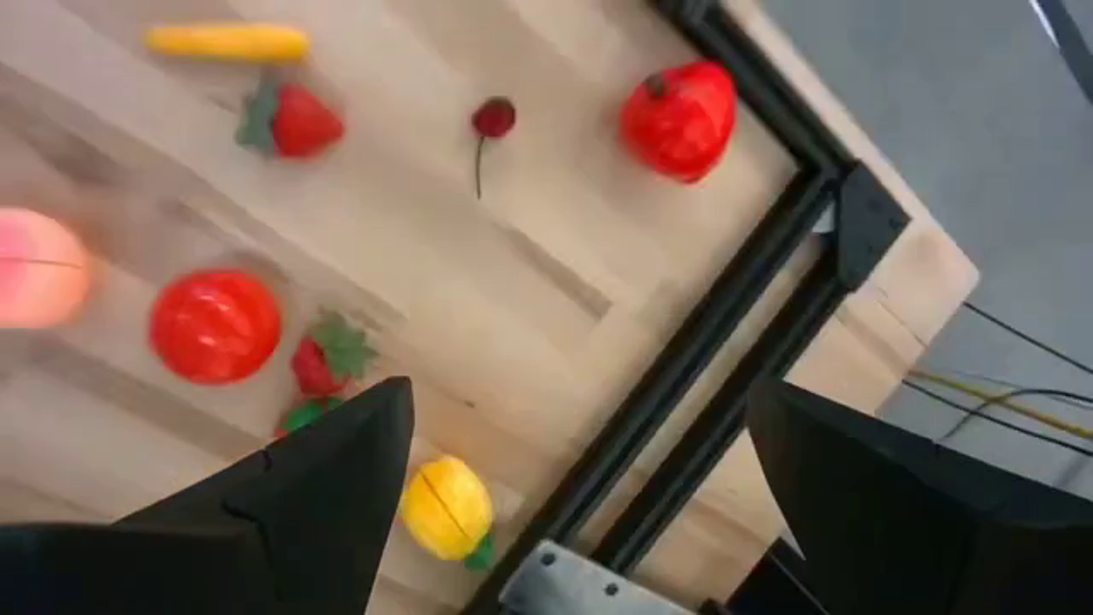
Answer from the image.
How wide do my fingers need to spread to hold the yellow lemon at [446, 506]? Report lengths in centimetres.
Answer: Probably around 5 cm.
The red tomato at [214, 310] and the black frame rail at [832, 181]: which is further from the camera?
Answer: I think the black frame rail.
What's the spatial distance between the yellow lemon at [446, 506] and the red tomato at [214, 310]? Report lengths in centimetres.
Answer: Straight line: 15 cm.
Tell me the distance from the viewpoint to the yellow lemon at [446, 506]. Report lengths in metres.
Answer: Its depth is about 0.30 m.
